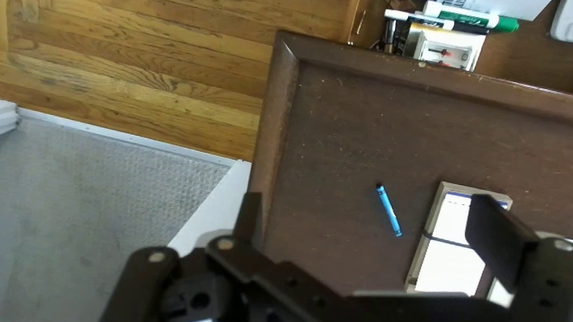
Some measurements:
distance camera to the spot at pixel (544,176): 44.0 cm
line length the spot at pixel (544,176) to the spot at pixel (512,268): 38.5 cm
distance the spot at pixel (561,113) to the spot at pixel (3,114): 154.6 cm
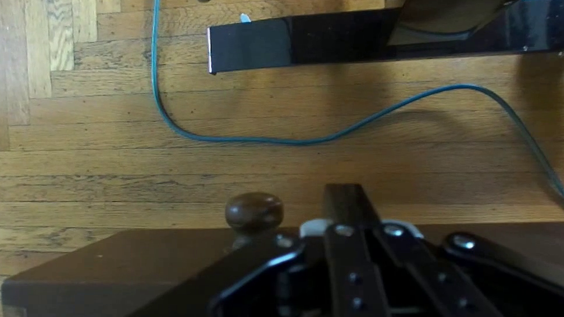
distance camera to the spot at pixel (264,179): 77.4 cm
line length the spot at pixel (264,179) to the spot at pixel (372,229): 64.6 cm
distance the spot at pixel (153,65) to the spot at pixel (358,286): 78.5 cm
